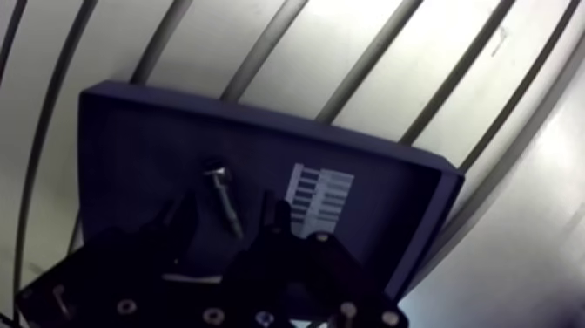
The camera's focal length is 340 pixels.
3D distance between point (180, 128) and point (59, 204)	114 mm
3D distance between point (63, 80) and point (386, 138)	198 mm
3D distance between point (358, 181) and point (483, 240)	116 mm
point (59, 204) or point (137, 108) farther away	point (59, 204)
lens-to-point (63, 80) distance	160 mm
